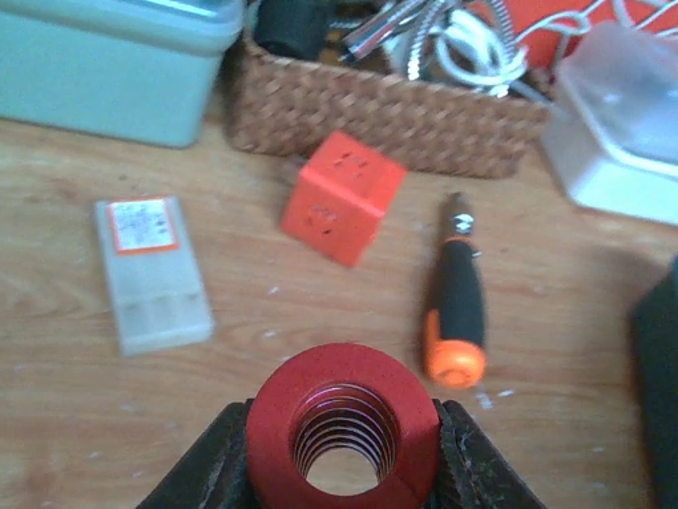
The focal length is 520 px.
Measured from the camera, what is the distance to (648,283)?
1.540ft

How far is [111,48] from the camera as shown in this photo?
0.30 m

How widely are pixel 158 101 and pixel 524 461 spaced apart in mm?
320

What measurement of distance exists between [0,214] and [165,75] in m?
0.13

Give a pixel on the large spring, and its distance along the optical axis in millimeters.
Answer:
(343, 443), 106 millimeters

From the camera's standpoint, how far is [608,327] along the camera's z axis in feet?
1.35

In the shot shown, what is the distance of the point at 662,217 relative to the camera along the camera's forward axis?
0.53 meters

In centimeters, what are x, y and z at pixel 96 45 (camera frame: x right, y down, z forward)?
(-14.0, -12.0, 29.5)

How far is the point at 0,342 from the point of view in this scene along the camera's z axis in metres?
0.26

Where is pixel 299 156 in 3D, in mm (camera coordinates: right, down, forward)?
(-29, -74, 389)

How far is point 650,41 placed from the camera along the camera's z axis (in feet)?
1.61

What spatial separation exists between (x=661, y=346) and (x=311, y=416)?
0.36 m

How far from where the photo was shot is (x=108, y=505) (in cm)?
22.8

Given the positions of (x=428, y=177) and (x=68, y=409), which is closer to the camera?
(x=68, y=409)

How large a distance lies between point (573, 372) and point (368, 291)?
0.16 metres

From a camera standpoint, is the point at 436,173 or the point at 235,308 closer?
the point at 235,308

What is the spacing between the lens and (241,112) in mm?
375

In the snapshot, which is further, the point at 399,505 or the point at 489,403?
the point at 489,403
